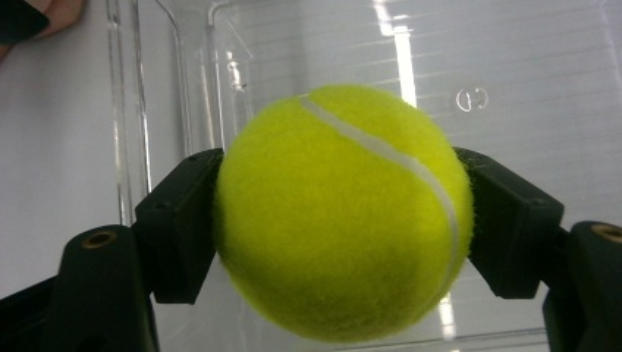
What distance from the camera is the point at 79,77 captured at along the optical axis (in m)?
0.182

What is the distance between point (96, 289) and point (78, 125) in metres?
0.167

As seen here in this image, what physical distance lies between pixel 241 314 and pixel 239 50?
139 mm

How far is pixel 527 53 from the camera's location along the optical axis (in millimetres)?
159

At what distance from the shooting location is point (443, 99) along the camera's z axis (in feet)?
0.527

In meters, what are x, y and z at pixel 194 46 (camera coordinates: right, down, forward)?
(-0.064, -0.072, 0.175)

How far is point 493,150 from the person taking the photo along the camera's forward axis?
156 mm

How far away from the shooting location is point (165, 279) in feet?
0.223

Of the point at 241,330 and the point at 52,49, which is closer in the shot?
the point at 241,330

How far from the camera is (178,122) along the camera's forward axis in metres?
0.172

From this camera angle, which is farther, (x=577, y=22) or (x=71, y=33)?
(x=71, y=33)

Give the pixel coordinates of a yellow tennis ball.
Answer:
(341,213)

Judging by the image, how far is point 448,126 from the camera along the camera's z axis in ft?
0.521

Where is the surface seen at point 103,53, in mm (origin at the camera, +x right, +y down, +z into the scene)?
(-119, -70, 182)

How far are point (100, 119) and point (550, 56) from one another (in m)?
0.240

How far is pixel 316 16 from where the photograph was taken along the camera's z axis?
172mm
